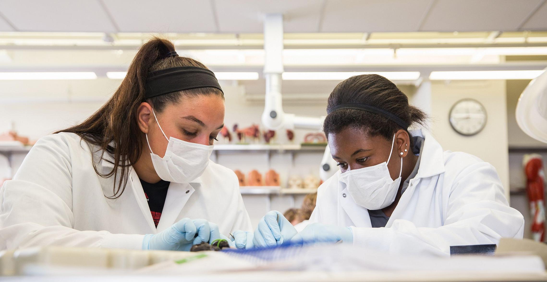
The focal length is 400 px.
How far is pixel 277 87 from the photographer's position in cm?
381

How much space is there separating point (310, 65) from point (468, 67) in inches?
60.2

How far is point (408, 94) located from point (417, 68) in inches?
118

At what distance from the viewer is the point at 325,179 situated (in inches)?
139

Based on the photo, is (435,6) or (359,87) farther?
(435,6)

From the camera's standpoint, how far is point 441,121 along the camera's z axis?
5.80m

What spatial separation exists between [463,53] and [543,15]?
1.49 m

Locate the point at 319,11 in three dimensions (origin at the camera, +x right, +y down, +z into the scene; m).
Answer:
(0.44, -1.22, 3.80)

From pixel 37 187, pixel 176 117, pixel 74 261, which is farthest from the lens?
pixel 176 117

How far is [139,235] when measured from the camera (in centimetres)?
127

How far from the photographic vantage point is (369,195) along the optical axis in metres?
1.70

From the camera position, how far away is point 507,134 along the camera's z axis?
6.05 meters

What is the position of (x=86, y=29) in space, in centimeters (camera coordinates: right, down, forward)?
(-190, -113, 409)

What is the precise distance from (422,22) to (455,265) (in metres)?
3.93

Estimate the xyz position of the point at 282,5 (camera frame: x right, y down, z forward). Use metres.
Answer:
(0.08, -1.25, 3.71)

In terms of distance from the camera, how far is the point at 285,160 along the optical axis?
6480 millimetres

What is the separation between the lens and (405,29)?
414 cm

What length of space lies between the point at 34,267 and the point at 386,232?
102 cm

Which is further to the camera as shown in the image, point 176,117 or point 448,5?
point 448,5

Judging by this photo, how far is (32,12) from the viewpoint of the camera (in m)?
3.73

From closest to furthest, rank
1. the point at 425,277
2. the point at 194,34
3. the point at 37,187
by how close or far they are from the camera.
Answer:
the point at 425,277 < the point at 37,187 < the point at 194,34

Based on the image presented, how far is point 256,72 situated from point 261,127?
2.55 m

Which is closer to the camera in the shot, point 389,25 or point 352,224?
point 352,224
